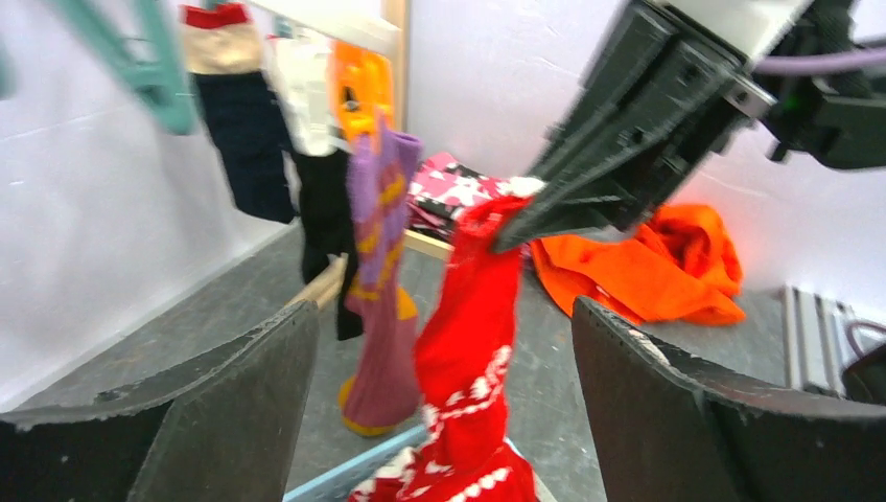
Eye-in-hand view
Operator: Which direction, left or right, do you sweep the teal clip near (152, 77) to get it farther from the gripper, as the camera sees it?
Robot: left
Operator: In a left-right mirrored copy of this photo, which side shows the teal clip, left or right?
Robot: right
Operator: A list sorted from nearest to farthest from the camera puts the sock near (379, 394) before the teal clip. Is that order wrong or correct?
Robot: wrong
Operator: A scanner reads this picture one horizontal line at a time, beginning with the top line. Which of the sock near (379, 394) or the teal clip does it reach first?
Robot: the teal clip
